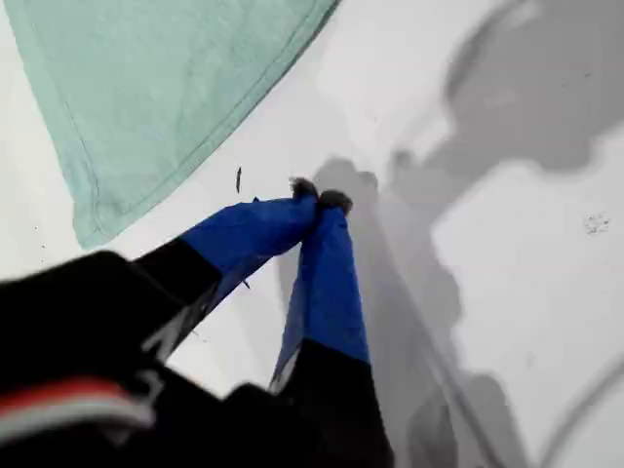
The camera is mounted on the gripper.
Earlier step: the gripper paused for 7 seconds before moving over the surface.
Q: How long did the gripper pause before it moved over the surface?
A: 7 seconds
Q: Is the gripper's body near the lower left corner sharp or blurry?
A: Blurry
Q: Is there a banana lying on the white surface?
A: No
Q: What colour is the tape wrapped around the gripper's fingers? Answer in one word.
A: Blue
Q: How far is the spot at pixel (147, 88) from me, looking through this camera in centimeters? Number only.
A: 25
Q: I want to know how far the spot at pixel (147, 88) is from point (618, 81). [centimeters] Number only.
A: 21
